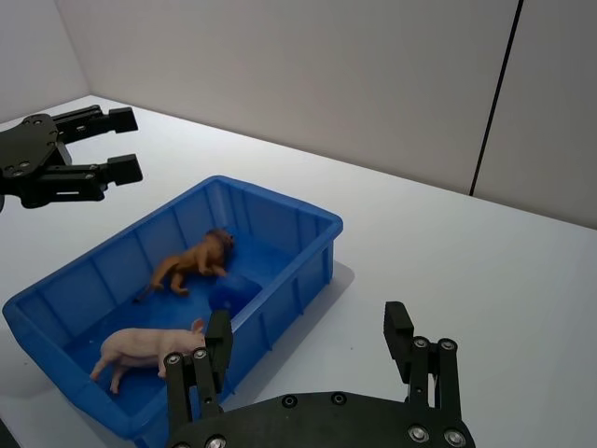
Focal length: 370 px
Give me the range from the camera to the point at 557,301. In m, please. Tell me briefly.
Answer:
The point at 557,301 sits 0.343m from the camera.
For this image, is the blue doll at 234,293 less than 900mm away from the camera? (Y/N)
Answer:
Y
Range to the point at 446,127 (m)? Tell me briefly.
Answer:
The camera is separated from the point at 446,127 by 0.470m.
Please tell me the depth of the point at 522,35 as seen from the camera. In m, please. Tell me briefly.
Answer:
The depth of the point at 522,35 is 0.374m.
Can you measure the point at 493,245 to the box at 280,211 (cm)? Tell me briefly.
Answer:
The point at 493,245 and the box at 280,211 are 24.3cm apart.
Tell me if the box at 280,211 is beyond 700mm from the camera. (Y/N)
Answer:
N
